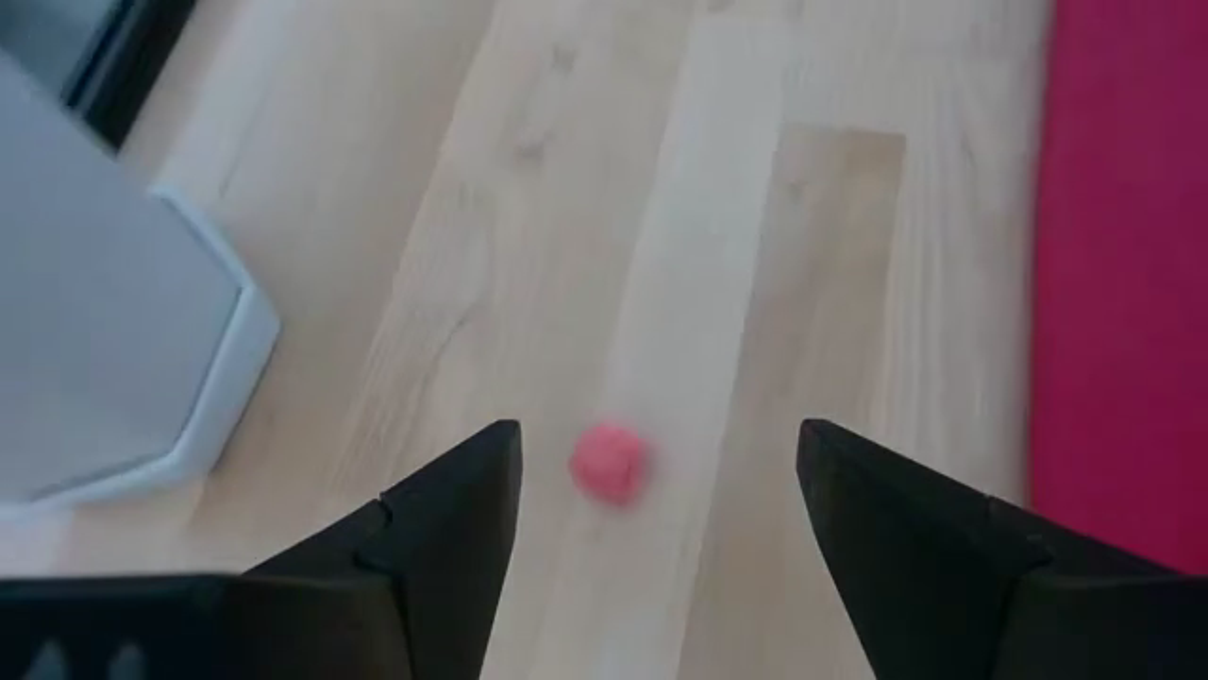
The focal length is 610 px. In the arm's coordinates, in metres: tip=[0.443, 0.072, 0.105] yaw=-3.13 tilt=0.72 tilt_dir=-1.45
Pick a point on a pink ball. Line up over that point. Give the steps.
Pink ball: at (610, 461)
Where the gripper would land: (672, 511)
Gap right in the image ≈ -0.019 m
Gap up in the image ≈ 0.014 m
Image right, in the arm's axes = (cos(yaw), sin(yaw)) = (cos(-3.13), sin(-3.13)) = (-1.000, -0.012)
Image up, in the arm's axes = (-sin(yaw), cos(yaw)) = (0.012, -1.000)
Move = gap right × image right + gap up × image up = -0.019 × (-1.000, -0.012) + 0.014 × (0.012, -1.000) = (0.019, -0.014) m
Goal = tip + move = (0.443, 0.072) + (0.019, -0.014) = (0.462, 0.058) m
Distance to move = √(0.019² + (-0.014)²) = 0.024 m
Lined up before the move (within 0.02 m)? 0.024 ≥ 0.02, so no
